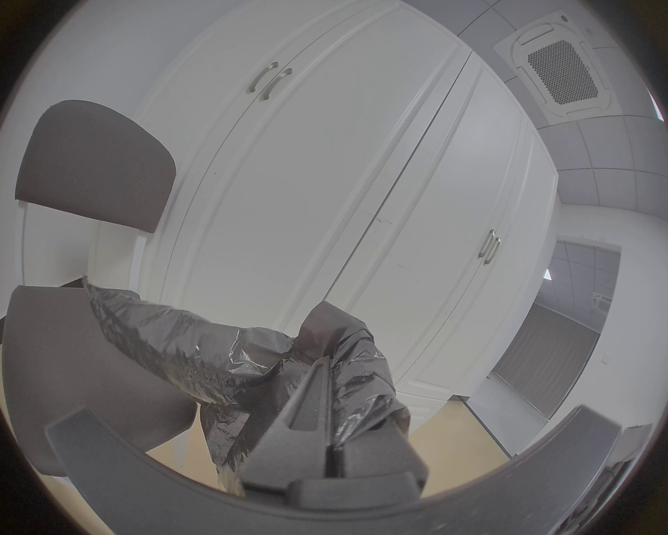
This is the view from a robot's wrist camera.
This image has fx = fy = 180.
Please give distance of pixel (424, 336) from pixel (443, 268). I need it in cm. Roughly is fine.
The estimated distance from pixel (443, 268) to pixel (424, 336) is 23 centimeters.
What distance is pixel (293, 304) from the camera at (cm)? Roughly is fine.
Pixel (293, 304) has a depth from the camera of 44 centimeters.
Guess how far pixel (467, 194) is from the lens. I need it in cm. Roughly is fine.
The distance between the lens and pixel (467, 194) is 43 centimeters.
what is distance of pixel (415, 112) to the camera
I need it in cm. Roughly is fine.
Pixel (415, 112) has a depth from the camera of 36 centimeters.
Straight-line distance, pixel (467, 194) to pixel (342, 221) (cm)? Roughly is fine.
The segment joining pixel (467, 194) and pixel (342, 221) has a length of 39 centimeters.
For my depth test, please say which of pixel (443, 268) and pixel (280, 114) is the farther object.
When pixel (443, 268) and pixel (280, 114) are compared by camera distance, the farther is pixel (443, 268).
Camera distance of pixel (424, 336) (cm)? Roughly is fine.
Relative to the camera, pixel (424, 336) sits at a depth of 52 centimeters.
